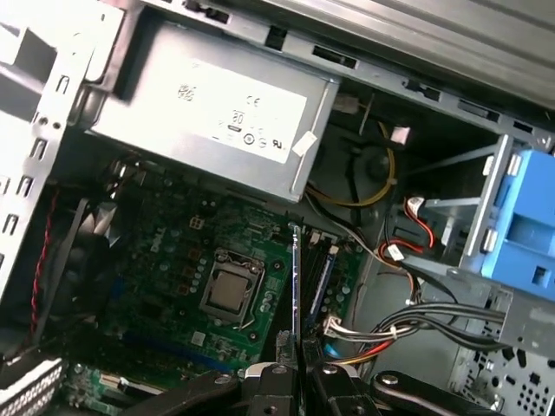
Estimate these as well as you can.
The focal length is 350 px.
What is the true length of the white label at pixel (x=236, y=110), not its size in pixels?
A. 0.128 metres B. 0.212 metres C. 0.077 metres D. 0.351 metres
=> C
